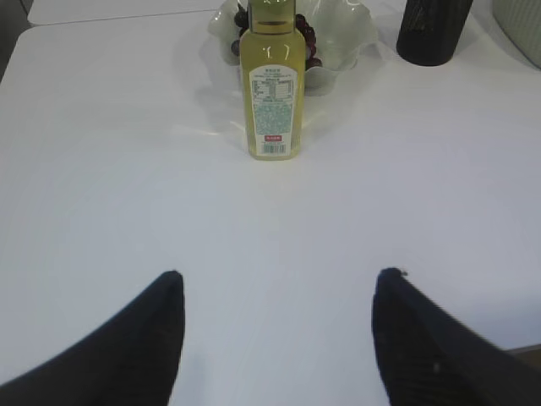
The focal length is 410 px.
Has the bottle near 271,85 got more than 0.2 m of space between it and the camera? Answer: Yes
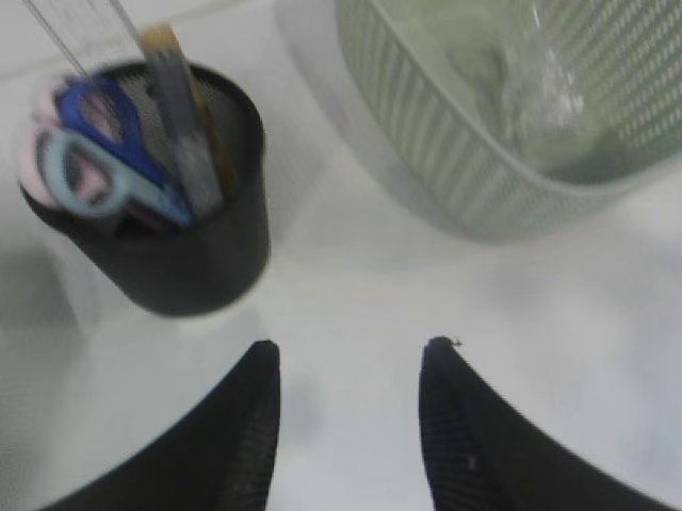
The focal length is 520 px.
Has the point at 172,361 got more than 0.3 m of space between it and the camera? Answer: No
